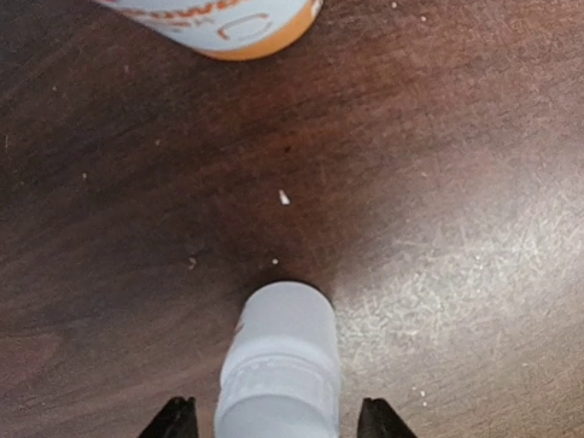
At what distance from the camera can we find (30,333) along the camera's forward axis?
0.494 feet

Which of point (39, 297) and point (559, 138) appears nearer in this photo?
point (559, 138)

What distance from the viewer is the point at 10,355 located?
155mm

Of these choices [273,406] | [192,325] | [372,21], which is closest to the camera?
[273,406]

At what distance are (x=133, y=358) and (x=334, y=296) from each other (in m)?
0.085

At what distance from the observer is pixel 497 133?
0.120m

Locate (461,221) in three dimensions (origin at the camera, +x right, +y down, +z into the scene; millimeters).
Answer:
(57, 1, 128)

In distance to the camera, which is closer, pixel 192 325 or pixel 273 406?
pixel 273 406

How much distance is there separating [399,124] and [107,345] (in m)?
0.138

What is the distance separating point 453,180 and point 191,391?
12.6 cm

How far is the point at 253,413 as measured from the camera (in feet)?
0.259

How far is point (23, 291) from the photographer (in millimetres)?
145

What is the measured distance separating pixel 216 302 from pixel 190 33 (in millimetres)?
94

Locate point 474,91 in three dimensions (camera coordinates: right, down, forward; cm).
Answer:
(5.9, -4.1, 11.7)

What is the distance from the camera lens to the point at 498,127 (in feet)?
0.392

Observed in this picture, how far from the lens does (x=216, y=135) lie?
12.5 centimetres

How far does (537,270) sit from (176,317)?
0.440 feet

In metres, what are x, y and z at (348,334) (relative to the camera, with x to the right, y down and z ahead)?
(0.020, 0.041, 0.140)

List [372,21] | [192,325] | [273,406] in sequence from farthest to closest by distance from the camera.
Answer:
[192,325]
[372,21]
[273,406]

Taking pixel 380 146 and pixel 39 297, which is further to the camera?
pixel 39 297

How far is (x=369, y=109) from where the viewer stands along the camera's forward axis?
12.1cm

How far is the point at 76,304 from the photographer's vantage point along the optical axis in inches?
5.69

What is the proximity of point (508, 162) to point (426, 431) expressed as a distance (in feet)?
0.369
